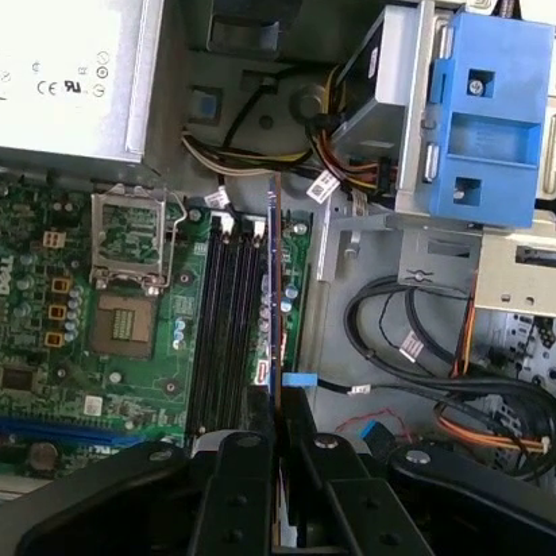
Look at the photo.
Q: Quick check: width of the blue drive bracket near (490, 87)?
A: Roughly 0.045 m.
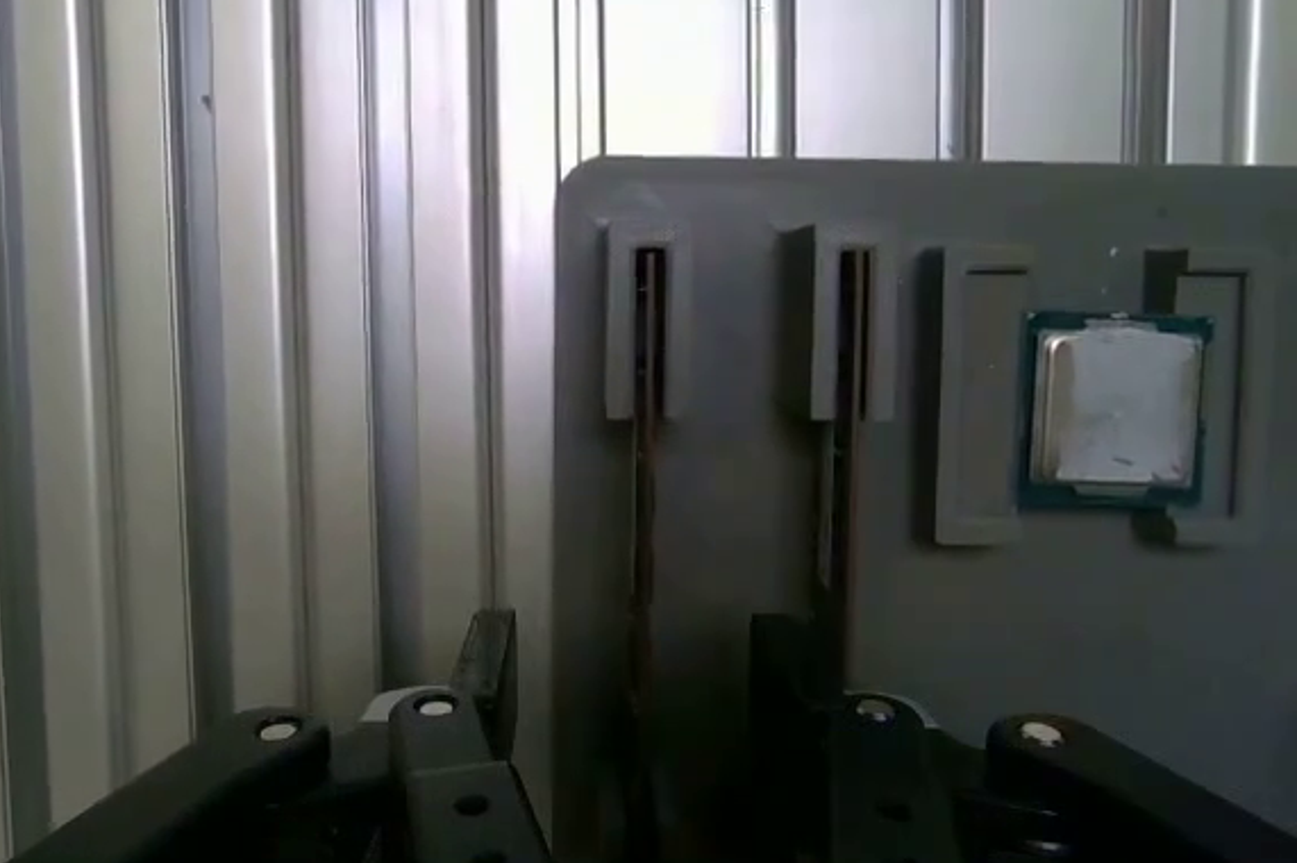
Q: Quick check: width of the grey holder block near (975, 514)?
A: Roughly 0.015 m.
